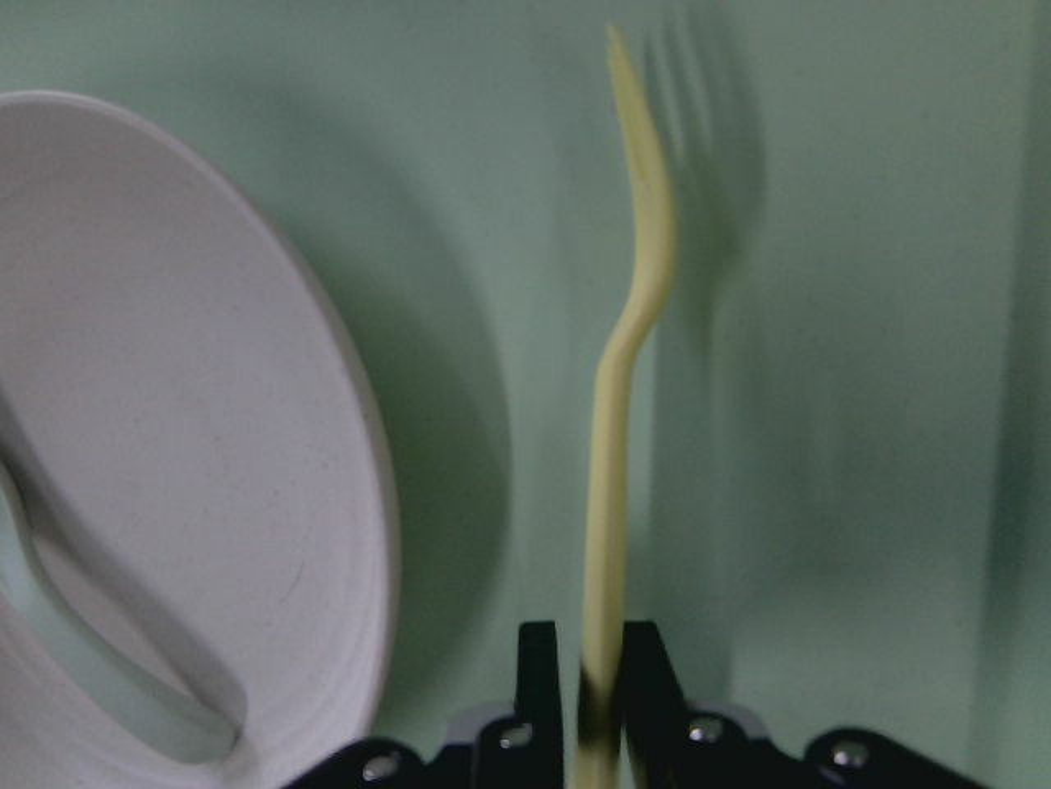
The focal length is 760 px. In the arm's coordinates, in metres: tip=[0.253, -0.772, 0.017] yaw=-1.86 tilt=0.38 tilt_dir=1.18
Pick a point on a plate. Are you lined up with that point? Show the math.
Plate: pixel (191, 434)
Spot straight below the gripper: (585, 671)
Gap right in the image ~ -0.109 m
Gap up in the image ~ 0.048 m
Image right, in the arm's axes = (cos(yaw), sin(yaw)) = (cos(-1.86), sin(-1.86)) = (-0.285, -0.958)
Image up, in the arm's axes = (-sin(yaw), cos(yaw)) = (0.958, -0.285)
Move = gap right * image right + gap up * image up = -0.109 * (-0.285, -0.958) + 0.048 * (0.958, -0.285) = (0.077, 0.091) m
Goal = tip + move = (0.253, -0.772) + (0.077, 0.091) = (0.330, -0.681) m
Length of the move = sqrt(0.077**2 + 0.091**2) = 0.119 m
Lined up (within 0.02 m)? 0.119 >= 0.02, so no
